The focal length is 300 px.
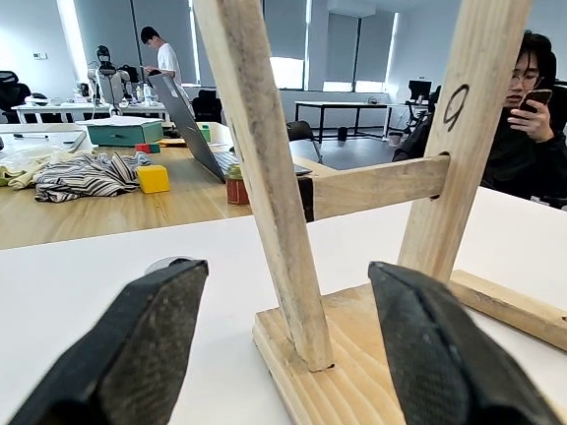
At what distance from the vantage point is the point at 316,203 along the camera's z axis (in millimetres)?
170

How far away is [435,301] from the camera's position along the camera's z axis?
0.07 m

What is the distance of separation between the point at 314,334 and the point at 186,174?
584 mm

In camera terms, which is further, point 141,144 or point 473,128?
point 141,144

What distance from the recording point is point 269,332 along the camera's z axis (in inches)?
8.04

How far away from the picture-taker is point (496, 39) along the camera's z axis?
17.6 centimetres

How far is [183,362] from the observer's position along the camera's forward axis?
78 millimetres

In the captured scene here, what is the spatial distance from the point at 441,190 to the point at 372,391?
0.439ft

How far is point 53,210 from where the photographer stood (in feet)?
1.55

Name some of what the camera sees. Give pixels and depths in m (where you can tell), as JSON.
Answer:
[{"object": "striped cloth", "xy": [85, 172], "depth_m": 0.565}, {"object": "teal box", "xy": [123, 132], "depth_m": 0.956}, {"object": "long wooden desk", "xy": [105, 212], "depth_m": 0.467}, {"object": "white table", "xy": [65, 296]}, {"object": "black office chair", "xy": [6, 90]}, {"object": "open laptop", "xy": [184, 109]}]

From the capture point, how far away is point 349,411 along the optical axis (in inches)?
6.01

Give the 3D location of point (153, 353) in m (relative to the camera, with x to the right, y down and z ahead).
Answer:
(-0.028, 0.031, 0.062)

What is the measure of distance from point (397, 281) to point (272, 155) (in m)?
0.07

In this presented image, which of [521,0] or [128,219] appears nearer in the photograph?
[521,0]

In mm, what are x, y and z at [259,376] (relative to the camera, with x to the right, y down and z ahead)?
(-17, 114, 197)

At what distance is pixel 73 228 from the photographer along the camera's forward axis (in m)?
0.41

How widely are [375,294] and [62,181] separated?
0.62 m
